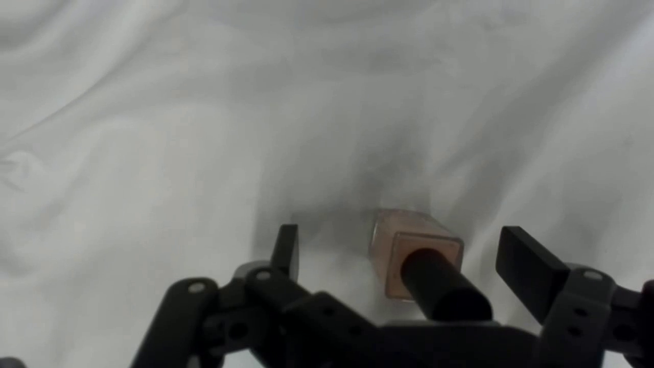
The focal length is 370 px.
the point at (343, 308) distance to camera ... 0.093 m.
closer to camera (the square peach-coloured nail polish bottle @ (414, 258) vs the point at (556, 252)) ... The square peach-coloured nail polish bottle @ (414, 258).
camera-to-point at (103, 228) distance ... 0.177 m.
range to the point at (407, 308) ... 0.185 m.
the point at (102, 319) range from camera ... 0.185 m.
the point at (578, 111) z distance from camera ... 0.167 m.
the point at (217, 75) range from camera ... 0.164 m.
